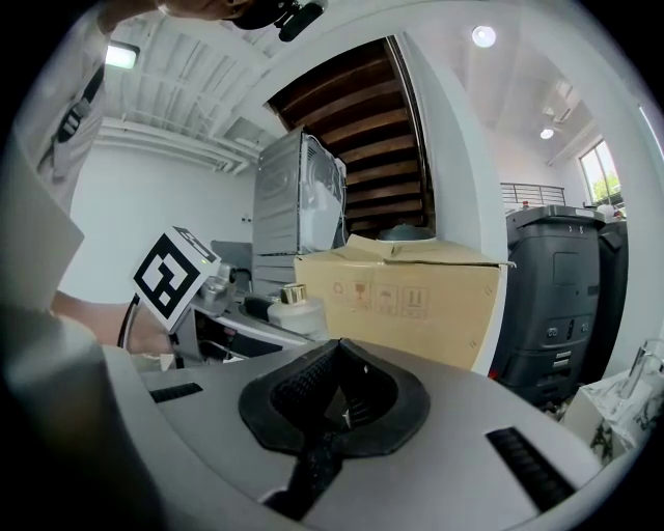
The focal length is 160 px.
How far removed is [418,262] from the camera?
11.09 inches

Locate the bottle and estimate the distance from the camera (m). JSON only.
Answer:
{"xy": [296, 312], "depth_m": 0.148}

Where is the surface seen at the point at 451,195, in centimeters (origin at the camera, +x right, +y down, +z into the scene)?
(65.9, -39.7, 74.1)

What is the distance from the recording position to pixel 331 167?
1.06 m

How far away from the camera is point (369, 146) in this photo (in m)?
1.42

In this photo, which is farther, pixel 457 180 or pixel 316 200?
pixel 316 200

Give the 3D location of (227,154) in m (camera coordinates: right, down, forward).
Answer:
(-1.496, -1.509, 1.615)

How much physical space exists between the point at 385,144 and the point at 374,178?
414 mm

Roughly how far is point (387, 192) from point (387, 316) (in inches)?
73.94

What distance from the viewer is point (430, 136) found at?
1.17 m

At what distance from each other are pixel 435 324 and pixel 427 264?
127 millimetres

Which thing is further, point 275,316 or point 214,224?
point 214,224

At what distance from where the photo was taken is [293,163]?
0.84 meters

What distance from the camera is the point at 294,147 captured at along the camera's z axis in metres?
0.83

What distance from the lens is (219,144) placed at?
1492mm

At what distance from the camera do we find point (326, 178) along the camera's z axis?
101.1cm

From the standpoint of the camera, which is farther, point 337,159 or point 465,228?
point 337,159

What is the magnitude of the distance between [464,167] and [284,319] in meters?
0.75
